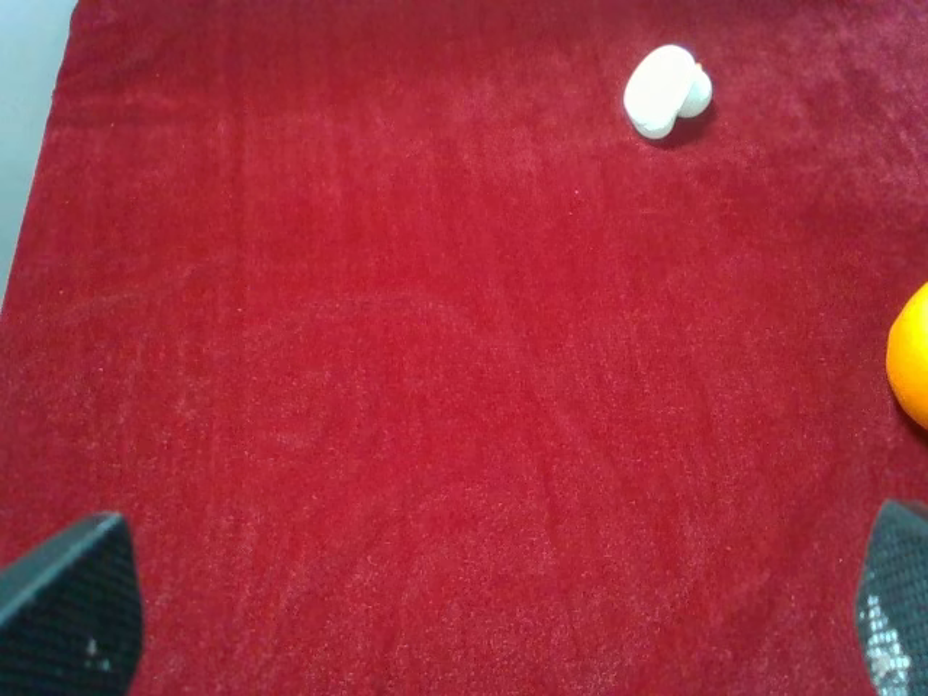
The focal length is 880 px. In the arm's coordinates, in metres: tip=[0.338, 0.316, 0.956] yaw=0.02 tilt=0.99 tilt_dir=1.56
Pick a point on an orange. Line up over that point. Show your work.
Orange: at (906, 347)
Spot straight below the gripper: below the image
Gap right in the image ≈ 0.194 m
Gap up in the image ≈ 0.170 m
Image right, in the arm's axes = (cos(yaw), sin(yaw)) = (cos(0.02), sin(0.02)) = (1.000, 0.020)
Image up, in the arm's axes = (-sin(yaw), cos(yaw)) = (-0.020, 1.000)
Move = gap right * image right + gap up * image up = 0.194 * (1.000, 0.020) + 0.170 * (-0.020, 1.000) = (0.191, 0.174) m
Target = tip + move = (0.338, 0.316) + (0.191, 0.174) = (0.529, 0.490) m
Length of the move = sqrt(0.191^2 + 0.174^2) = 0.258 m
Lined up before the move (within 0.02 m)? 0.258 >= 0.02, so no
